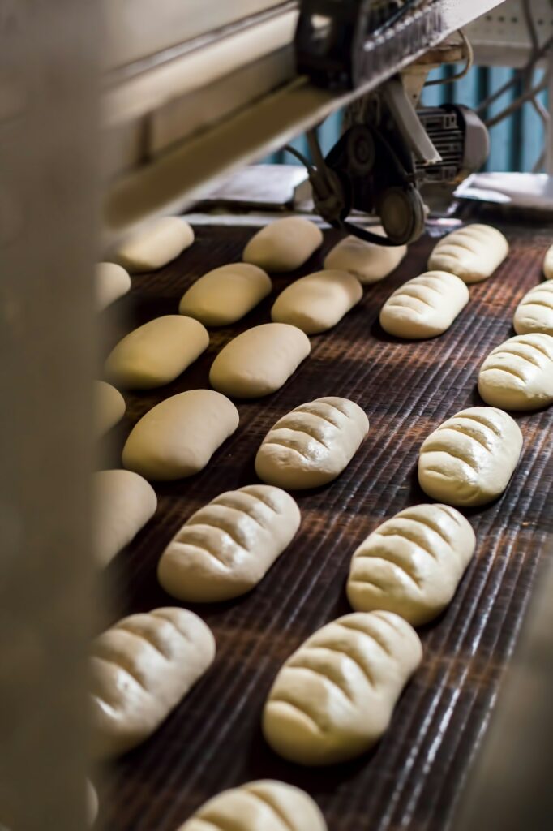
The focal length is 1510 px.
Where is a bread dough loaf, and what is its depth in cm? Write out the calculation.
Pixel: (340, 688)
Endpoints: (279, 753), (404, 620)
Size in pixels = sqrt((404 - 279)**2 + (753 - 620)**2) = 183 px
Physical size ~ 21.0 cm
Distance from the camera = focal length * physical size / size in pixels = 1510 * 21.0 / 183 = 173.3 cm
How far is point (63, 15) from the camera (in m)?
1.128
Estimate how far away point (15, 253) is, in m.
1.132
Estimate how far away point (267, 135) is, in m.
1.518
